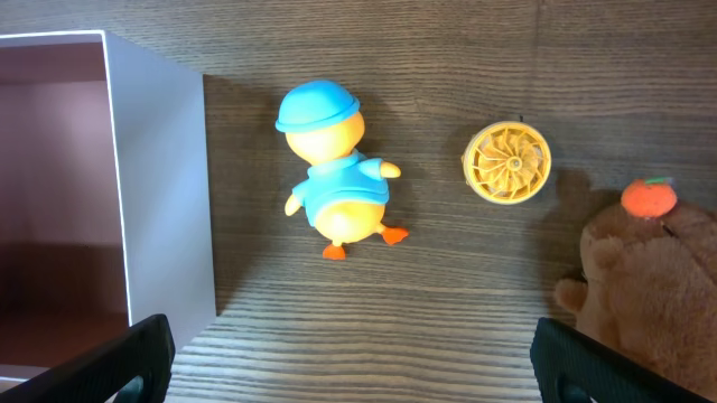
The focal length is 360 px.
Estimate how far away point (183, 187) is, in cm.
24.1
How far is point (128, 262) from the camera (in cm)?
19.0
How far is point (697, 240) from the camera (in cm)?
18.4
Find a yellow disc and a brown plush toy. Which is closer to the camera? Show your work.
Yellow disc: pixel (508, 162), depth ~ 21.7 cm
Brown plush toy: pixel (644, 303), depth ~ 18.4 cm
Compare the depths: 18.4 < 21.7
Answer: brown plush toy
